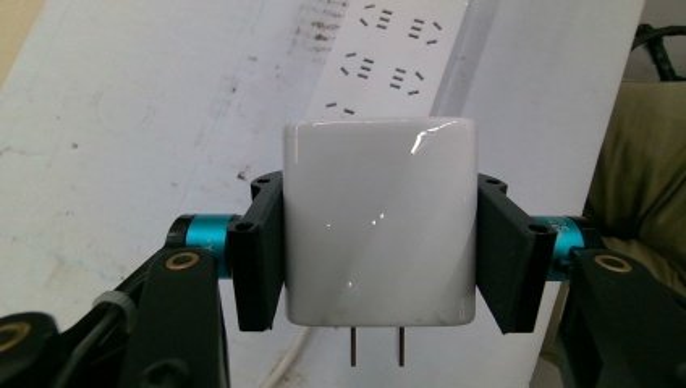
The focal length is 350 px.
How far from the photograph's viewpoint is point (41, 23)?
1.059 ft

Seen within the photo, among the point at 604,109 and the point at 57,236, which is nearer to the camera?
the point at 604,109

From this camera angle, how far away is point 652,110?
38.5 centimetres

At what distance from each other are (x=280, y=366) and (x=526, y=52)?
31.2cm

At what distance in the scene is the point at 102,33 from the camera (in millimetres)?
316

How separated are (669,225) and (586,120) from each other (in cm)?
21.3

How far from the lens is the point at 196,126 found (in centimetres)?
29.6

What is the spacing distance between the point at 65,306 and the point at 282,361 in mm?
185

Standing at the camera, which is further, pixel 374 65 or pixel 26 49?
pixel 26 49

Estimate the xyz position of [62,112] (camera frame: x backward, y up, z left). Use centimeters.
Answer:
(-30.8, 7.3, 24.9)

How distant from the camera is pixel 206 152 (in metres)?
0.292

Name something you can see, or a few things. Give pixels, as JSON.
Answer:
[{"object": "white charger", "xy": [377, 222]}]

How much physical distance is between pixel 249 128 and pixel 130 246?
13.8 cm

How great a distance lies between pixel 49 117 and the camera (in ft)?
1.012

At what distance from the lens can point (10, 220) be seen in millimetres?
298

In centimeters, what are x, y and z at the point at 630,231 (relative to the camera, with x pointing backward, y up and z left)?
(-42.2, -4.6, -34.8)

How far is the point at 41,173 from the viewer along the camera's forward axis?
0.302 meters

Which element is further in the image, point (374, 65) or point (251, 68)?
point (251, 68)
